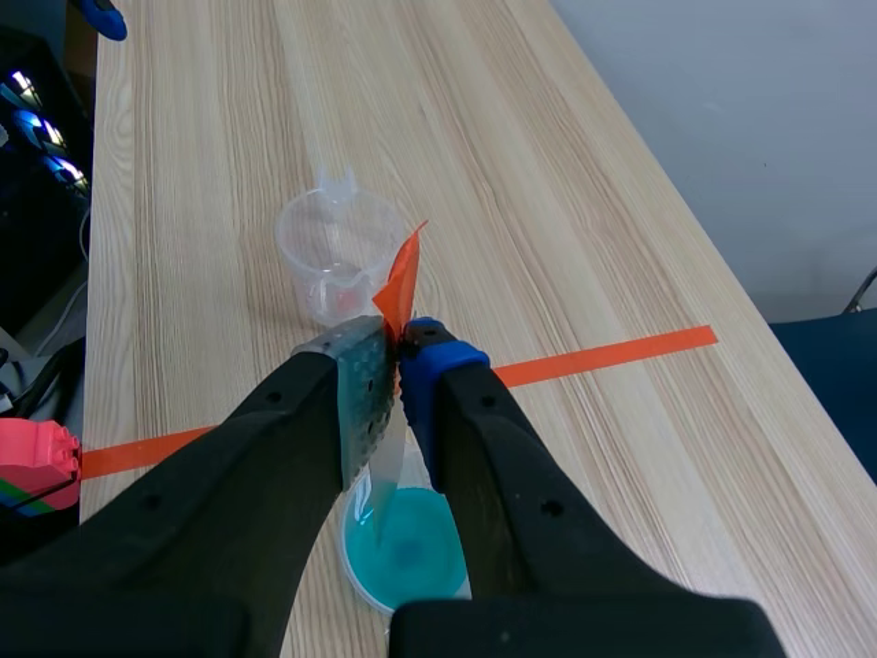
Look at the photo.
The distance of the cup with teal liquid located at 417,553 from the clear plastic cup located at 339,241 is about 11 inches.
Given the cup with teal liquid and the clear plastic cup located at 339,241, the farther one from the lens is the clear plastic cup.
